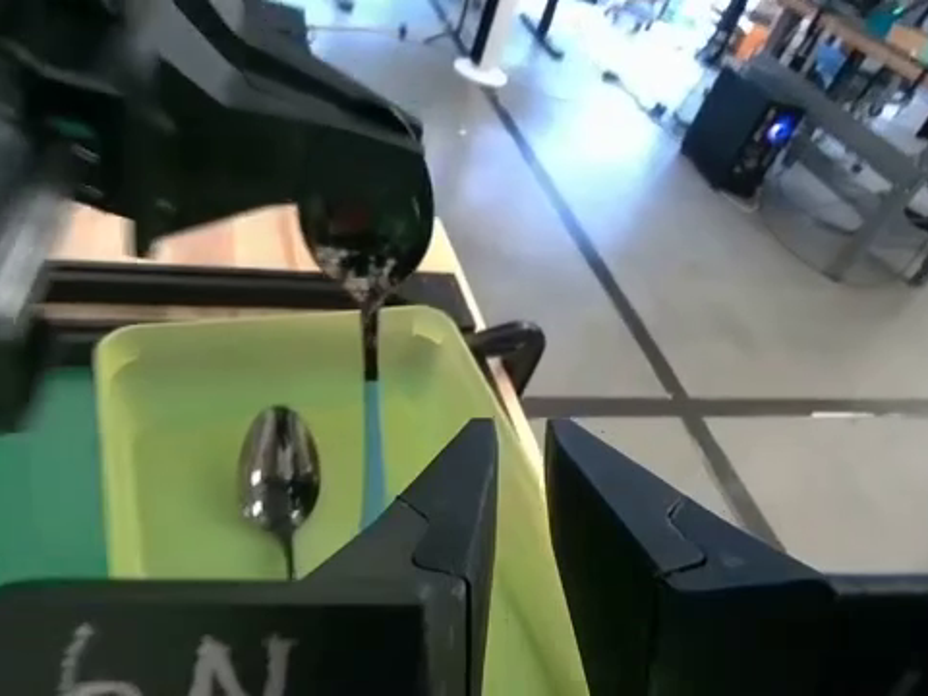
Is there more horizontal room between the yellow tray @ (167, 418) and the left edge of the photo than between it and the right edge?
no
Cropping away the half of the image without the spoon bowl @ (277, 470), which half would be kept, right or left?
left
